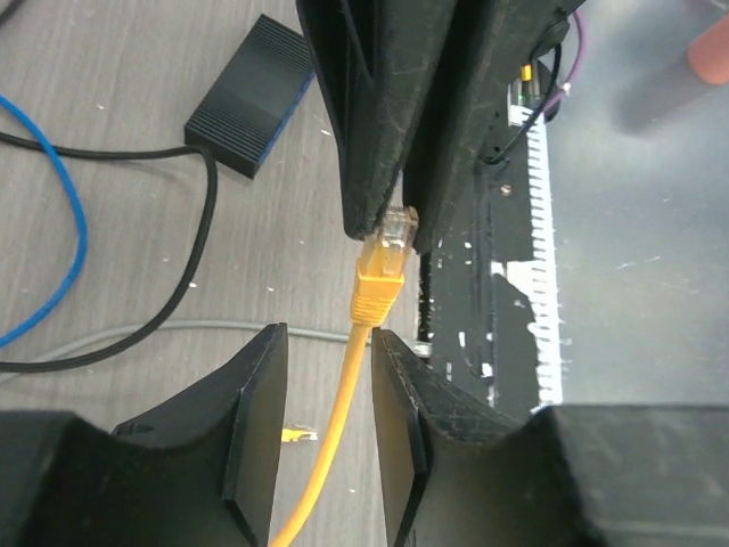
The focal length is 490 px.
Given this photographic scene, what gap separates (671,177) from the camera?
563 millimetres

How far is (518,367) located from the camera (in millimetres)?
445

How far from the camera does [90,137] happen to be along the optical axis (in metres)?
0.392

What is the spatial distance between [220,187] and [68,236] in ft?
0.407

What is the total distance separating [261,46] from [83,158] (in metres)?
0.180

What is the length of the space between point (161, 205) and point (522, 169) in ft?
1.138

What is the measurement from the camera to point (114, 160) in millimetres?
388

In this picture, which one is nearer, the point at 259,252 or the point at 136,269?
the point at 136,269

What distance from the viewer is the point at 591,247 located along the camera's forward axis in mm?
505

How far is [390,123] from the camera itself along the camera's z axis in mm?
113

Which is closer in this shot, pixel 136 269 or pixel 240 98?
pixel 136 269

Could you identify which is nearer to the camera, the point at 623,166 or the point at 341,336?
the point at 341,336

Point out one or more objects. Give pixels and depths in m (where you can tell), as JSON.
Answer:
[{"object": "plug", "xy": [384, 268], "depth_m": 0.139}, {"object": "yellow cable", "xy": [337, 422]}]

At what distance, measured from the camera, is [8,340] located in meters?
0.318

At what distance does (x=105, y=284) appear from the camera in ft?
1.199

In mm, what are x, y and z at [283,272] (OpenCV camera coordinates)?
(-69, 0, 409)

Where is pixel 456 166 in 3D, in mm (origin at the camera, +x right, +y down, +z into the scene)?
(22, -26, 120)

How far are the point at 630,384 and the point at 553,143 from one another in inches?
9.97
